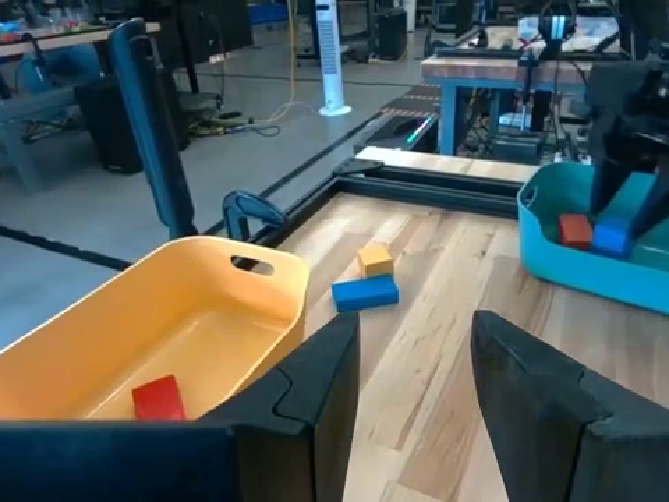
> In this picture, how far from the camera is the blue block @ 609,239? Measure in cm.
Approx. 40.3 cm.
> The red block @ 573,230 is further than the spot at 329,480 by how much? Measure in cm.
Approx. 37.3 cm.
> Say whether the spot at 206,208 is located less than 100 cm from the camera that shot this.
Nope.
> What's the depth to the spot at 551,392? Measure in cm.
Approx. 6.5 cm.
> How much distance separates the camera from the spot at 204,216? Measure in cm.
Approx. 256.3 cm.
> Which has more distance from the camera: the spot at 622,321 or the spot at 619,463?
The spot at 622,321.
